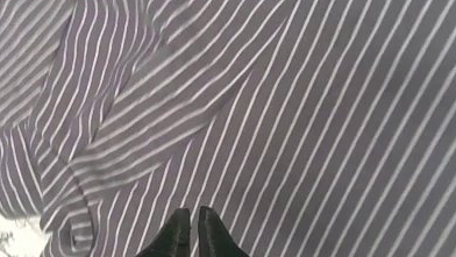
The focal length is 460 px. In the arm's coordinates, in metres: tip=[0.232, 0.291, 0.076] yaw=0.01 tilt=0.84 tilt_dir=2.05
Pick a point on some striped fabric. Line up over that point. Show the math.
Striped fabric: at (305, 56)
Where the gripper would land: (255, 185)
Error right in the image ≈ 0.022 m
Error up in the image ≈ 0.055 m
Image right, in the arm's axes = (cos(yaw), sin(yaw)) = (cos(0.01), sin(0.01)) = (1.000, 0.010)
Image up, in the arm's axes = (-sin(yaw), cos(yaw)) = (-0.010, 1.000)
Move = error right · image right + error up · image up = 0.022 · (1.000, 0.010) + 0.055 · (-0.010, 1.000) = (0.021, 0.055) m
Target = tip + move = (0.232, 0.291) + (0.021, 0.055) = (0.253, 0.346) m
Length of the move = √(0.021² + 0.055²) = 0.059 m
Lined up before moving (within 0.02 m)? 0.059 ≥ 0.02, so no
